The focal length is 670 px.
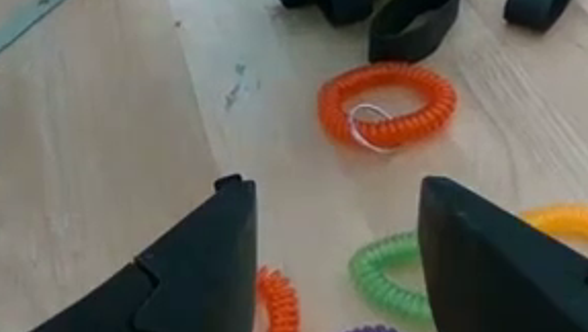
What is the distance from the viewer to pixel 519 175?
0.843 ft

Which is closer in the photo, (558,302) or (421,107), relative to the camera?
(558,302)

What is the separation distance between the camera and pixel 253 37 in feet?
1.048

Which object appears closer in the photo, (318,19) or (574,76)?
(574,76)

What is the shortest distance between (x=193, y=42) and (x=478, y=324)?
0.852 ft

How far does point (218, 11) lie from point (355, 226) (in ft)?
0.481

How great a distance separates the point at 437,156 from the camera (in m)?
0.266

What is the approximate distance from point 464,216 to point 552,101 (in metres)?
0.210

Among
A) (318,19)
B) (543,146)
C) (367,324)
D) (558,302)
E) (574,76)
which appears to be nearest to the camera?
(558,302)

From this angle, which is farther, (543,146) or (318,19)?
(318,19)

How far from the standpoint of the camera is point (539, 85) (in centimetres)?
28.5

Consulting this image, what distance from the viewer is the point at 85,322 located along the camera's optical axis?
62 mm

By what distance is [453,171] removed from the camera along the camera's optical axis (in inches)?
10.24

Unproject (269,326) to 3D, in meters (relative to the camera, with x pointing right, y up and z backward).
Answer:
(-0.008, -0.052, -0.224)

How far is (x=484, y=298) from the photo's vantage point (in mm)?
83

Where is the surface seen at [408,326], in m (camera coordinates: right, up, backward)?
(0.037, -0.052, -0.223)

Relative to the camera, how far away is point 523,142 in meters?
0.267

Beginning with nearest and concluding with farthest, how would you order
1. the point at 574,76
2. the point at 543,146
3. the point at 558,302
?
1. the point at 558,302
2. the point at 543,146
3. the point at 574,76

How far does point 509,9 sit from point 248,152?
141 millimetres

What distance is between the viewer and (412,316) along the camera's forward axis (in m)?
0.224

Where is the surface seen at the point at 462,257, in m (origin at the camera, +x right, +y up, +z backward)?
(0.022, -0.012, -0.088)

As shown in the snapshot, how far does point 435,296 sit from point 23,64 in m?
0.279

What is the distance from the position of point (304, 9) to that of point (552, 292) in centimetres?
27.7
